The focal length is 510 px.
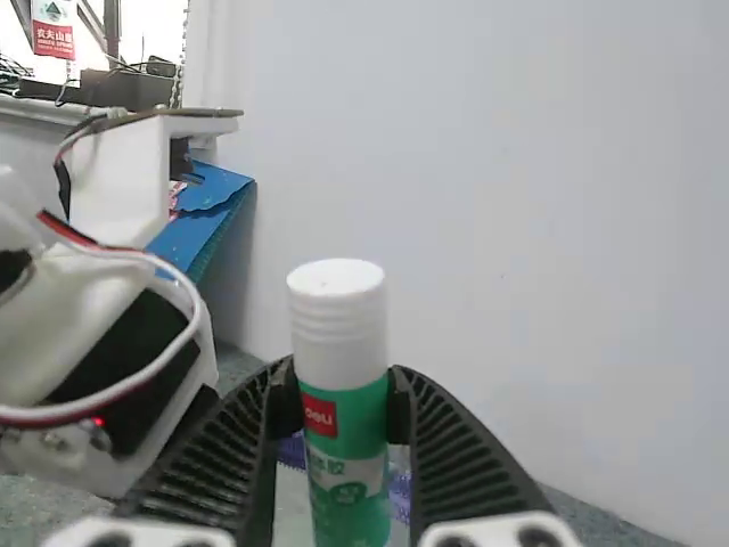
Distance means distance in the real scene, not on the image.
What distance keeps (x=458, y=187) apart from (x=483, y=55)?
11.6 centimetres

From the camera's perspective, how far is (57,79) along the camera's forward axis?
90.4 centimetres

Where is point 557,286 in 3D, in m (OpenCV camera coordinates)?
(0.159, 0.011, 0.448)

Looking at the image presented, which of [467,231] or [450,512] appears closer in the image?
[450,512]

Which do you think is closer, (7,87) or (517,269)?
(517,269)

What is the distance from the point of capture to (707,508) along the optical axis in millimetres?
409

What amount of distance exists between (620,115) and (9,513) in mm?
538

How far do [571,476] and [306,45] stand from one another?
50.0 centimetres

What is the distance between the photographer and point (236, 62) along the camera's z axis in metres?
0.601

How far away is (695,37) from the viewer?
376 millimetres

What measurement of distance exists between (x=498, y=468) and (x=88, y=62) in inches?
39.57

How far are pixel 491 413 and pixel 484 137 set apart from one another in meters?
0.259

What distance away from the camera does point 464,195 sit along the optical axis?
480mm

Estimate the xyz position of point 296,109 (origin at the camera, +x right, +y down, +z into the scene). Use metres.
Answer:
(-0.086, -0.181, 0.566)

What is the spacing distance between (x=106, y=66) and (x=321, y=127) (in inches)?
17.78

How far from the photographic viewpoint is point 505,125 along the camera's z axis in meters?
0.453

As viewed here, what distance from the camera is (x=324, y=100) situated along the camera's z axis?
54.6cm

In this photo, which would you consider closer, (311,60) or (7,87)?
(311,60)

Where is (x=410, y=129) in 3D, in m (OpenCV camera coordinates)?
(0.034, -0.141, 0.499)

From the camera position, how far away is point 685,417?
1.349ft

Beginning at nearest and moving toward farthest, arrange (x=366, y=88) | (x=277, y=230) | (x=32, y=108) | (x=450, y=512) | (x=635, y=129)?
1. (x=450, y=512)
2. (x=635, y=129)
3. (x=366, y=88)
4. (x=277, y=230)
5. (x=32, y=108)

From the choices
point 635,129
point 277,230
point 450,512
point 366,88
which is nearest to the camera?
point 450,512

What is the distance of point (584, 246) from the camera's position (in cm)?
43.2
